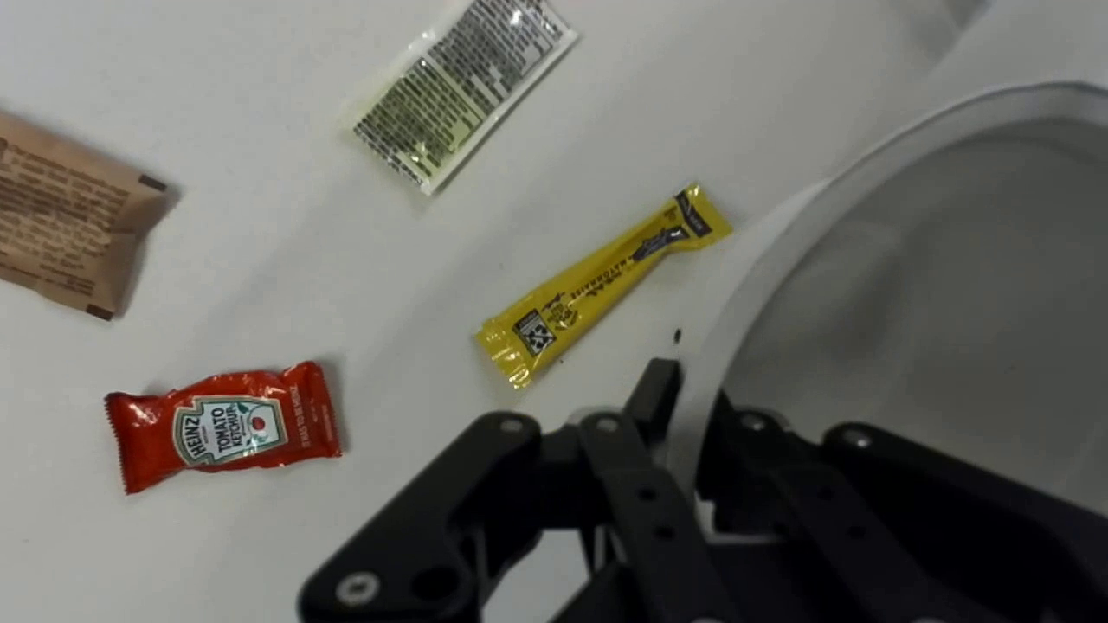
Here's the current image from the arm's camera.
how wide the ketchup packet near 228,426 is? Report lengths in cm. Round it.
3 centimetres
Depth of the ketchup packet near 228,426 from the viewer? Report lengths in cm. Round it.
22 centimetres
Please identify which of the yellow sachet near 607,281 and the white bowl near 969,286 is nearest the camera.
the white bowl
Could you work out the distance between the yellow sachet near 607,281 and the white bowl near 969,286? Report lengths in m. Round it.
0.12 metres
